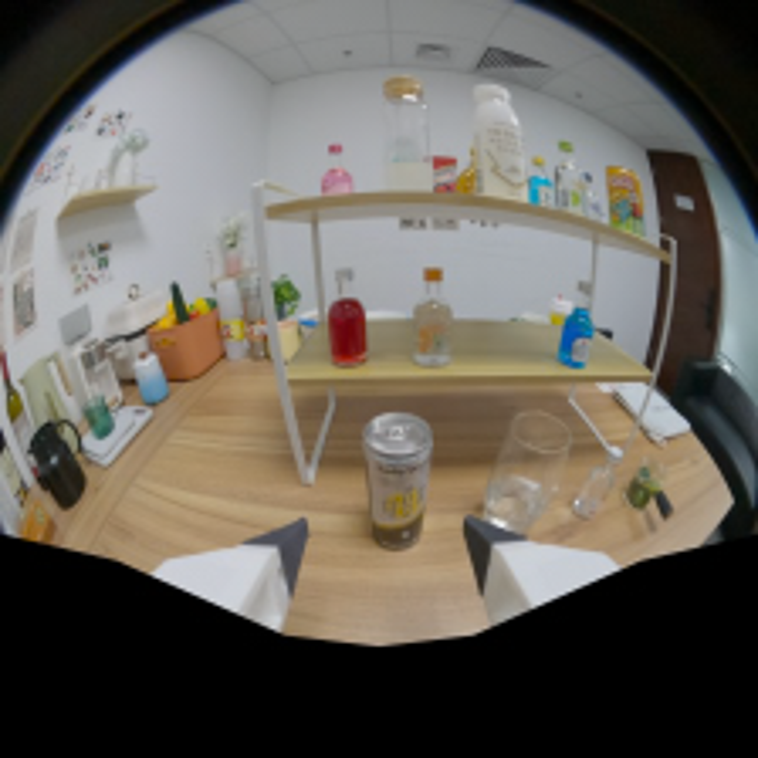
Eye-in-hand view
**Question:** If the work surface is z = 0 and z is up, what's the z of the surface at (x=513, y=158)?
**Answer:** 375 mm

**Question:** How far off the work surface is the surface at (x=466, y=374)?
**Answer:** 159 mm

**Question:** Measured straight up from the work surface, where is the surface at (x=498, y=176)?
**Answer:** 353 mm

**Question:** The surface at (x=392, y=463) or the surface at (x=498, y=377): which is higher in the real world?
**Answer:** The surface at (x=498, y=377)

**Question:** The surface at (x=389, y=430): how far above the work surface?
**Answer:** 144 mm

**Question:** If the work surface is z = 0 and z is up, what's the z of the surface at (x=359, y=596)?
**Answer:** 0 mm

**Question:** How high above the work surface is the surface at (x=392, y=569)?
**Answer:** 0 mm

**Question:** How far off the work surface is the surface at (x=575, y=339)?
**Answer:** 194 mm

